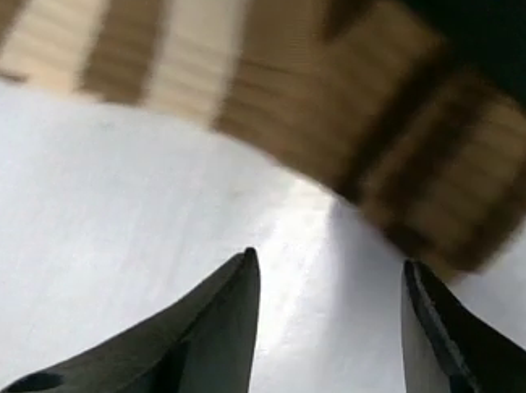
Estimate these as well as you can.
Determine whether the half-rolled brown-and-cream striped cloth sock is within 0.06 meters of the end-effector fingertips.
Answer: nope
